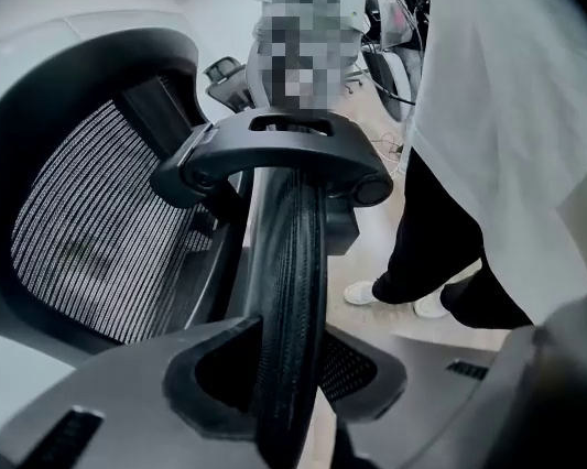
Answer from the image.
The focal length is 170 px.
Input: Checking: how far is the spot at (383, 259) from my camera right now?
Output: Approximately 0.829 meters.
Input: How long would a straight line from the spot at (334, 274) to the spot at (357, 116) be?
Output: Approximately 1.823 meters.
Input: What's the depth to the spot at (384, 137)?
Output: Approximately 1.319 meters.
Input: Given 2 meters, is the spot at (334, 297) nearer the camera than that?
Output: Yes.
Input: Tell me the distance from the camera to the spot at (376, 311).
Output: Approximately 0.730 meters.
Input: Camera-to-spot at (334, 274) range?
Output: Approximately 0.895 meters.
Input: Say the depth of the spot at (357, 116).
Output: Approximately 1.637 meters.
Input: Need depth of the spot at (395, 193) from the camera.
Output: Approximately 0.996 meters.
